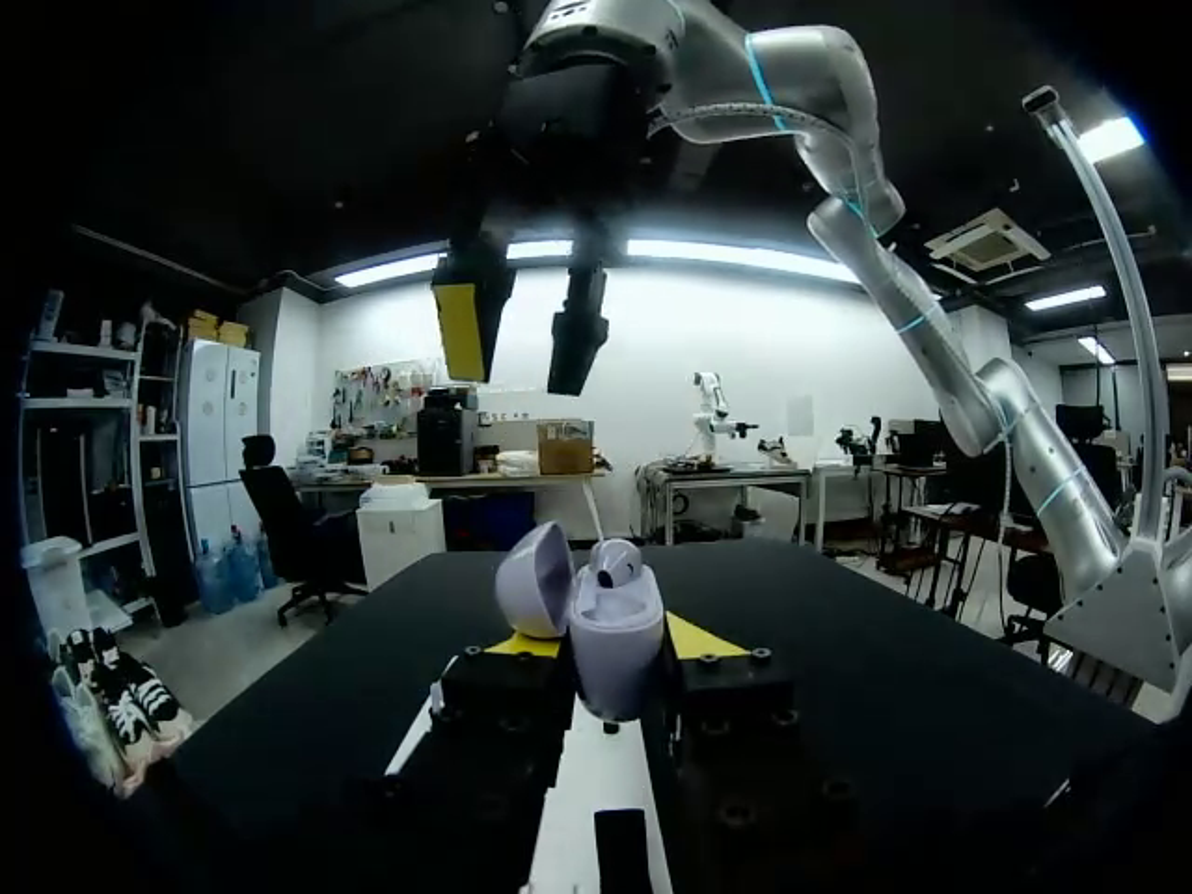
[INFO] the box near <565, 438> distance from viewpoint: 2.48m
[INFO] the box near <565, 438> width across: 0.33m
